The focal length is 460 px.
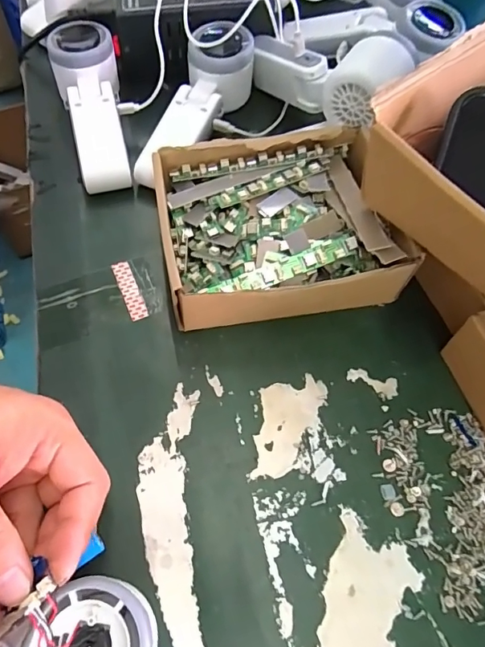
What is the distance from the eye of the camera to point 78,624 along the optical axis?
20.4 centimetres

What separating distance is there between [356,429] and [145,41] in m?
0.395

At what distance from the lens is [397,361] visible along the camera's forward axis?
0.332 meters

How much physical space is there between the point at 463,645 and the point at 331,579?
7.3 centimetres

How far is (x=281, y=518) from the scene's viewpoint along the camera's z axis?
27.6 cm

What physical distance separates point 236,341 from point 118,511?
0.141 meters

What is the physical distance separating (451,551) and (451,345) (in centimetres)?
12.6

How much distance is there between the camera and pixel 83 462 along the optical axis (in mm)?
215

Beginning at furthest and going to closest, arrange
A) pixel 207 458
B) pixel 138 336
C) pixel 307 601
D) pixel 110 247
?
pixel 110 247 > pixel 138 336 > pixel 207 458 > pixel 307 601

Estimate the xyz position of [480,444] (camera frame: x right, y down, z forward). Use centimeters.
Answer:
(14.7, 7.7, 30.3)

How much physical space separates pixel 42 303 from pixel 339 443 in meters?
0.236

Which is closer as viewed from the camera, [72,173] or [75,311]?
[75,311]

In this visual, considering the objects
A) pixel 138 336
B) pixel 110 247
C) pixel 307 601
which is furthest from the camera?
pixel 110 247

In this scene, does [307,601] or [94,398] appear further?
[94,398]

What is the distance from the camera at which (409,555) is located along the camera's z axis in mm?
272

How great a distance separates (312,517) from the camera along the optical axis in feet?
0.912

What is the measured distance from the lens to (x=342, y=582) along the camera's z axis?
0.857ft

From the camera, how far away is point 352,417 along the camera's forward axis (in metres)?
0.312

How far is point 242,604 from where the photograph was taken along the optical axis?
0.825ft

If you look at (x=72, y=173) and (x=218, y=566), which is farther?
(x=72, y=173)

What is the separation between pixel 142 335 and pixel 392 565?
0.214 meters

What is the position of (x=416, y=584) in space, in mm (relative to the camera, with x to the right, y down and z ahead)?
(96, 148, 264)

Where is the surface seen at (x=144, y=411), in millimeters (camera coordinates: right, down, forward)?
(-67, 59, 302)
